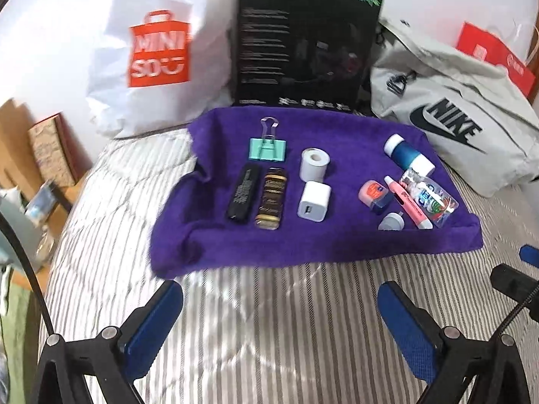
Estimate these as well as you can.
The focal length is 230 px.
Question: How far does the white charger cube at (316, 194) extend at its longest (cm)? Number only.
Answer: 3.9

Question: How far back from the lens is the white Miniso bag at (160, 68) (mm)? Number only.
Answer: 219

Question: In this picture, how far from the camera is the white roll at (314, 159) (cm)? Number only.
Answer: 25.7

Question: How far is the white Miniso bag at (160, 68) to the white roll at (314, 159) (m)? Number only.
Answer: 0.224

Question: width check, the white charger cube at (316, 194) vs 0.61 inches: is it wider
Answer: Yes

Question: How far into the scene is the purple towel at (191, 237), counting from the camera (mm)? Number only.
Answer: 180

